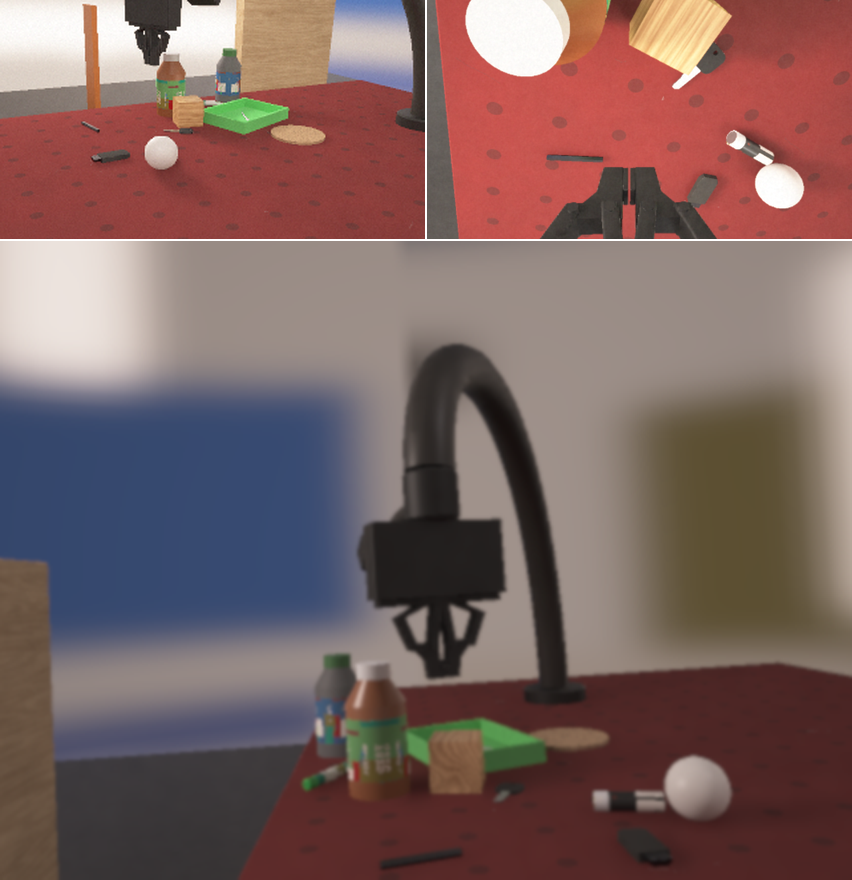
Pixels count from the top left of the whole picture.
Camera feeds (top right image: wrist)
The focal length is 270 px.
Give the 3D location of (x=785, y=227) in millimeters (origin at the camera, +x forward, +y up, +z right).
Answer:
(354, -139, 188)

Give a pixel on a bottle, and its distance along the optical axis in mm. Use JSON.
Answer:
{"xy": [538, 10], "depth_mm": 84}

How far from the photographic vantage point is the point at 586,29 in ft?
0.364

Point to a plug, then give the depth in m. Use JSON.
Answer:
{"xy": [702, 189], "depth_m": 0.295}

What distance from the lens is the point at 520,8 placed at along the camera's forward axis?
0.274 feet

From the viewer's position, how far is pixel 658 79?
223 millimetres

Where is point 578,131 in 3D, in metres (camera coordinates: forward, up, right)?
(0.253, -0.011, -0.057)

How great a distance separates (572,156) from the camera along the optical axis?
10.50 inches

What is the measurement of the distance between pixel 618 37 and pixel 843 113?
0.217 metres

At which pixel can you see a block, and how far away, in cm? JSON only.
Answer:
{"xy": [676, 22], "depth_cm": 15.4}

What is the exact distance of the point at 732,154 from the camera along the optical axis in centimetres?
27.6

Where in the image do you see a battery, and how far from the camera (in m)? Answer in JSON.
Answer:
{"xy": [750, 147], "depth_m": 0.252}

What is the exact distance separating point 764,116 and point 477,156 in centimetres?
27.5

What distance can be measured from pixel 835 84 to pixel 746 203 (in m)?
0.163

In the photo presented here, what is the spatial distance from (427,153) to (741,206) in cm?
173.9

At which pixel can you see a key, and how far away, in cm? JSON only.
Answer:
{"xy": [704, 64], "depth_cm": 21.4}

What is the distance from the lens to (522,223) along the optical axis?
331 mm

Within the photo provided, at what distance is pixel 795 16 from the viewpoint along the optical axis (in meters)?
0.196

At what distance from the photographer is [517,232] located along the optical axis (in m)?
0.342

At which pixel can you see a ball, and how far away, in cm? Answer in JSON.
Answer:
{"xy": [779, 185], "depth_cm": 25.3}
